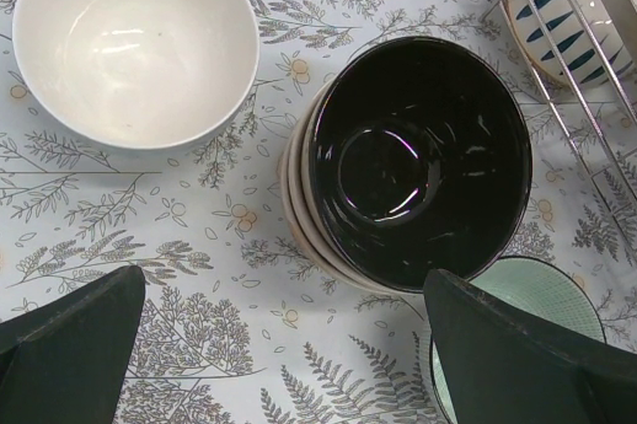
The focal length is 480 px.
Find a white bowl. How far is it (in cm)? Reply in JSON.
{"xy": [138, 36], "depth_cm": 27.9}
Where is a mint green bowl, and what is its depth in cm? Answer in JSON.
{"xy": [528, 284], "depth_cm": 28.6}
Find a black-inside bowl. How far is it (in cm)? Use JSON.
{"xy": [422, 159], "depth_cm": 25.6}
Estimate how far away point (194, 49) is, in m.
0.28
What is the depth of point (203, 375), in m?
0.28
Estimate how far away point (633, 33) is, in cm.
25.2
